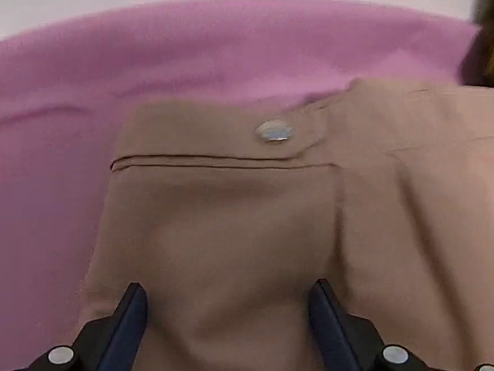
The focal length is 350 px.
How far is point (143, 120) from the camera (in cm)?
13.1
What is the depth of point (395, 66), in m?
0.256
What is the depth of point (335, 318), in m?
0.089
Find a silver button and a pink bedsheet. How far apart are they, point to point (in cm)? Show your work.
Silver button: pixel (273, 132), depth ≈ 13.8 cm
Pink bedsheet: pixel (2, 181), depth ≈ 18.1 cm
Difference across the image ≈ 15.7 cm
Depth difference = 18.1 − 13.8 = 4.3 cm
Total distance = √(difference across the image² + depth difference²) = √(15.7² + 4.3²) = 16.3 cm
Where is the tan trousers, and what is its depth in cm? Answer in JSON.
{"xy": [337, 265], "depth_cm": 10.9}
